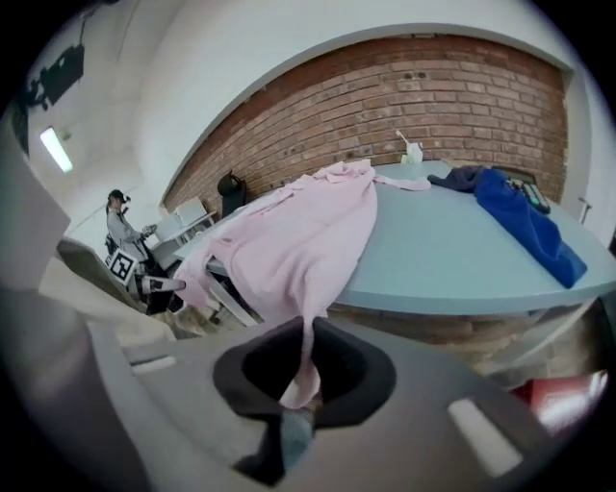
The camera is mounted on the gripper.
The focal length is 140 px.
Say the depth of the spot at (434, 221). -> The depth at the spot at (434, 221) is 6.5 inches.
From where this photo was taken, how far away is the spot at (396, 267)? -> The z-distance from the camera to the spot at (396, 267) is 5.5 inches.
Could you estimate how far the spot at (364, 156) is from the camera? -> The estimated depth of the spot at (364, 156) from the camera is 27.1 inches.
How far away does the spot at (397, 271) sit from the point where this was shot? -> Seen from the camera, the spot at (397, 271) lies at a depth of 5.3 inches.
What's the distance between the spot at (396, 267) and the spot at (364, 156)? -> Taking depth into account, the spot at (396, 267) and the spot at (364, 156) are 30.6 inches apart.
